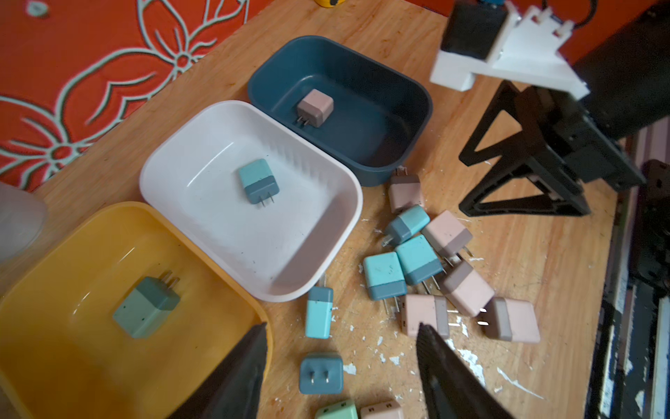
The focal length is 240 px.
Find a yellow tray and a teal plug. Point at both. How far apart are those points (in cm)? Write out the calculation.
Yellow tray: at (75, 370), depth ≈ 23.7 cm
Teal plug: at (150, 303), depth ≈ 24.9 cm
Gap across the image ≈ 8.8 cm
Depth gap = 24.9 - 23.7 = 1.2 cm
Total distance = sqrt(gap across the image^2 + depth gap^2) = sqrt(8.8^2 + 1.2^2) = 8.9 cm
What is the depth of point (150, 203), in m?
0.256
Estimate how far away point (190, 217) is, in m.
0.314
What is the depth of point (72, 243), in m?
0.241
